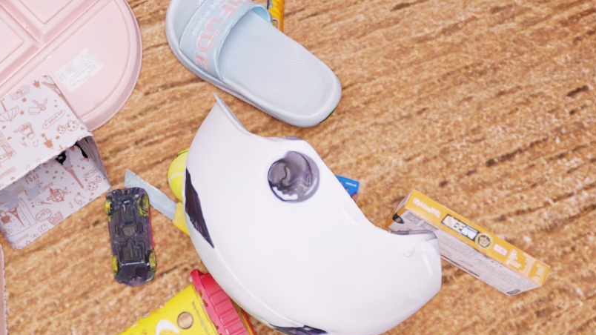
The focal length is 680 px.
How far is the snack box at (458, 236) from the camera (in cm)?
71.4
